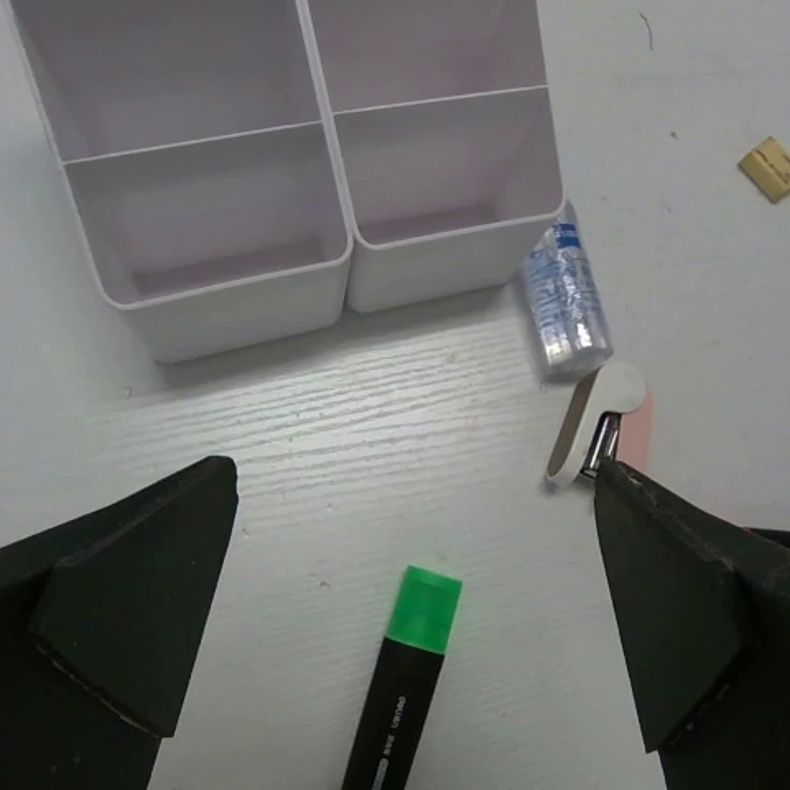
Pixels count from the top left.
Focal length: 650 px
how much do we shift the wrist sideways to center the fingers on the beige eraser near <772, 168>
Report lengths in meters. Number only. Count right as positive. 0.205
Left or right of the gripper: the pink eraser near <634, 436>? right
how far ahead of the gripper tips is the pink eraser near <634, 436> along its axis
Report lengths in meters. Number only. 0.100
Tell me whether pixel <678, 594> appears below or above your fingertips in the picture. below
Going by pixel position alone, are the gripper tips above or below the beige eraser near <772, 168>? below
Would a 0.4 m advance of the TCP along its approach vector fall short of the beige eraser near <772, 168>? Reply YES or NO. NO
